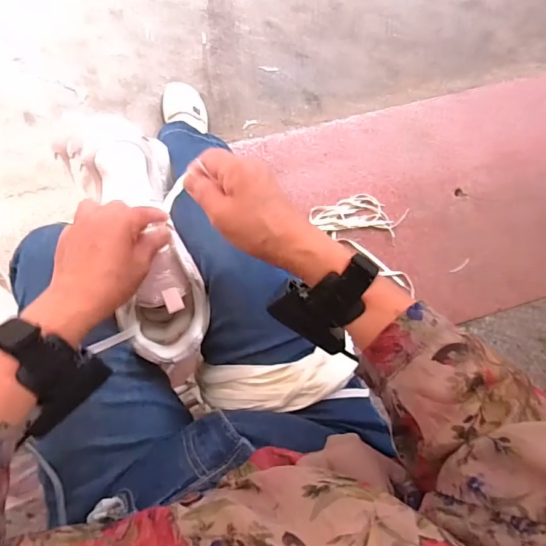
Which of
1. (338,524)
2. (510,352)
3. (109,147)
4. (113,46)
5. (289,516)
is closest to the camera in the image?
(338,524)

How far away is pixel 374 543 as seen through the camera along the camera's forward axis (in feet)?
0.649

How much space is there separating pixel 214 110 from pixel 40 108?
34.7 cm

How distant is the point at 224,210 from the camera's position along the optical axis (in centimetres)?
30.7

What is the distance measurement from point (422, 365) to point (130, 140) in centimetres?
36.7

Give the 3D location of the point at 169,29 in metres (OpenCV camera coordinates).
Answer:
(-0.220, -0.516, 0.906)

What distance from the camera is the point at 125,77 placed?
88.7 centimetres

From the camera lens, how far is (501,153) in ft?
3.384

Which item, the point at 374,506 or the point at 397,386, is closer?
the point at 374,506

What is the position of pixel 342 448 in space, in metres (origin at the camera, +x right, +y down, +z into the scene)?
(0.051, 0.129, 0.312)

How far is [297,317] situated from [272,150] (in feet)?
2.076

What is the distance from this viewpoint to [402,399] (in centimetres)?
28.2

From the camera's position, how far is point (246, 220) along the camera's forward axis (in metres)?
0.304

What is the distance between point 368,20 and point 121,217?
898 millimetres

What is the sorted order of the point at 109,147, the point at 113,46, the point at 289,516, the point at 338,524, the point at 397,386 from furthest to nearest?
the point at 113,46, the point at 109,147, the point at 397,386, the point at 289,516, the point at 338,524

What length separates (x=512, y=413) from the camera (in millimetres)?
257

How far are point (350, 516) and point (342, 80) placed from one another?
93.4 cm

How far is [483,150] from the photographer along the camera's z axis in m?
1.019

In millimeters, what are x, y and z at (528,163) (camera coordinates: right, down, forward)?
(613, -262, 1024)

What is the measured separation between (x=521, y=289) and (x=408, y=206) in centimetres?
34.7

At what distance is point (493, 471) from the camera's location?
243 mm

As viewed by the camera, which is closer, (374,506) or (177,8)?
(374,506)

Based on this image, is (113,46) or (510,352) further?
(510,352)
